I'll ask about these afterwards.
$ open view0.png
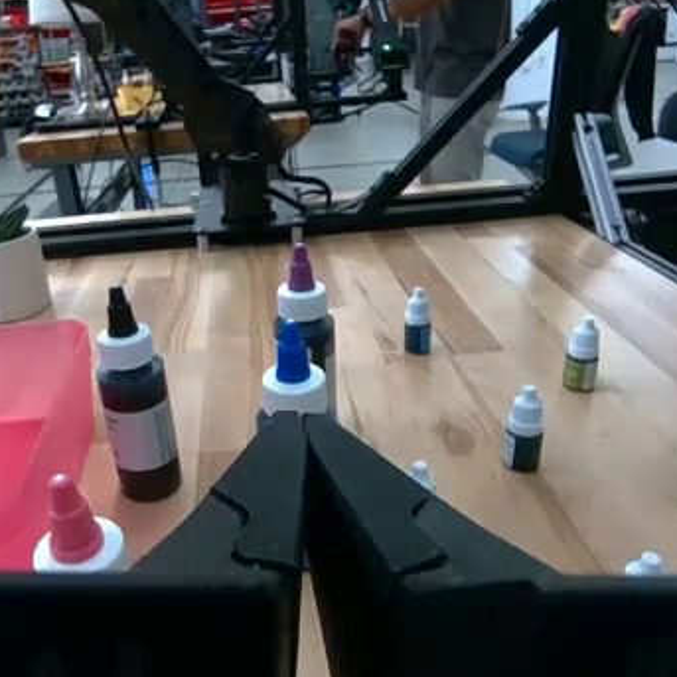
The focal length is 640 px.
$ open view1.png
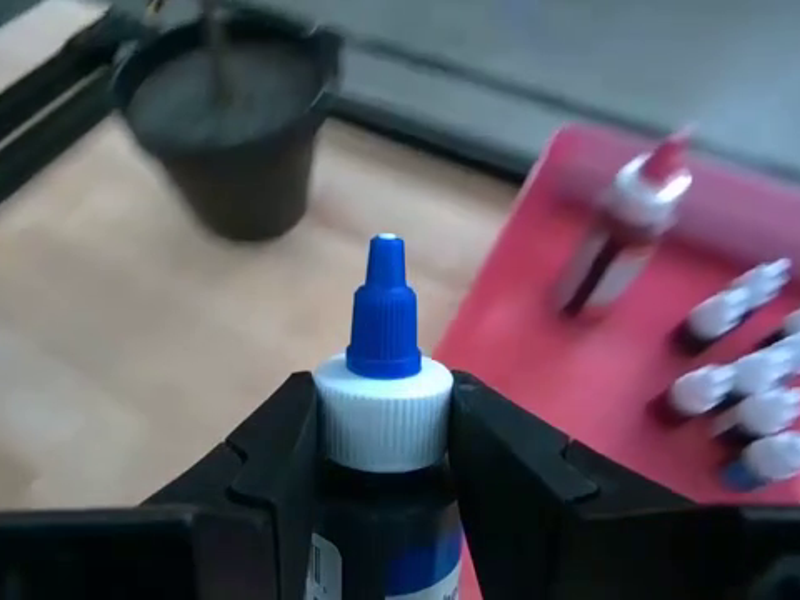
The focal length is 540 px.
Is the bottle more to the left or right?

right

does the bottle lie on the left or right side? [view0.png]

left

